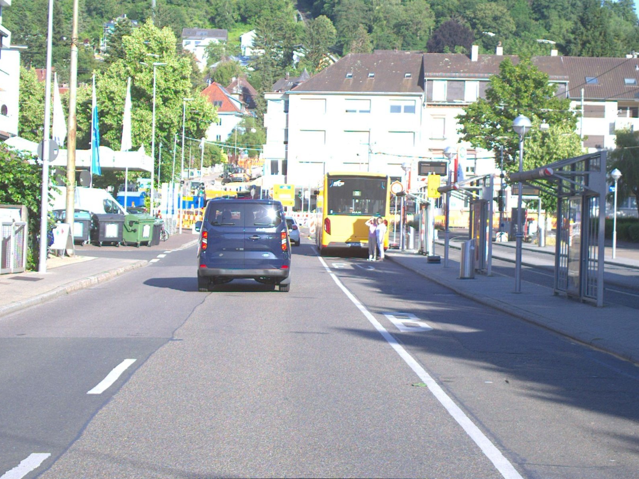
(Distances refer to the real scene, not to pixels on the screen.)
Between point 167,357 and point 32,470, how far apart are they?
22.9 ft

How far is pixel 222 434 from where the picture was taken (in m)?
9.77

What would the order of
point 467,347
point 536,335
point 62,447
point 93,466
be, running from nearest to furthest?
point 93,466 → point 62,447 → point 467,347 → point 536,335

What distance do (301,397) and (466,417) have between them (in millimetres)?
1685

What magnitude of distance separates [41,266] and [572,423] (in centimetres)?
2533

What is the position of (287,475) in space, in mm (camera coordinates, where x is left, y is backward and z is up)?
(192, -8309, -1423)

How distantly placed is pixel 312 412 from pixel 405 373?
3038mm

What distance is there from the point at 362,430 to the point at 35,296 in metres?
16.0

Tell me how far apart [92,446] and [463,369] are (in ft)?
19.7

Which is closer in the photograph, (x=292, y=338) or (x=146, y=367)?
(x=146, y=367)

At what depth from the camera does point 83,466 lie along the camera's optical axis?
8.45m

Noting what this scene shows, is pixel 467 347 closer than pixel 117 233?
Yes

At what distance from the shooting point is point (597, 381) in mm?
13828

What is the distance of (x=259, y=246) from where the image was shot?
92.1 ft

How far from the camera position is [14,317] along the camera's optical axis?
71.9 ft

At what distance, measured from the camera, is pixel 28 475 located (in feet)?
26.9

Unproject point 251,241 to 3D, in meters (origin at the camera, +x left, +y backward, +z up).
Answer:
(1.39, -27.98, -0.04)

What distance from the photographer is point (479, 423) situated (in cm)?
1063

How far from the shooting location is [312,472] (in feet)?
27.6

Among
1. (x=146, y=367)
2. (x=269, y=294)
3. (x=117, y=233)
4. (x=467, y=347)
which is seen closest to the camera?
(x=146, y=367)

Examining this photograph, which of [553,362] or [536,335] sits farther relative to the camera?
[536,335]

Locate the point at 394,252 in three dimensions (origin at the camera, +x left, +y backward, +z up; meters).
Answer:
(-2.72, -49.79, -0.49)

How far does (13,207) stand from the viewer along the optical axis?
111ft
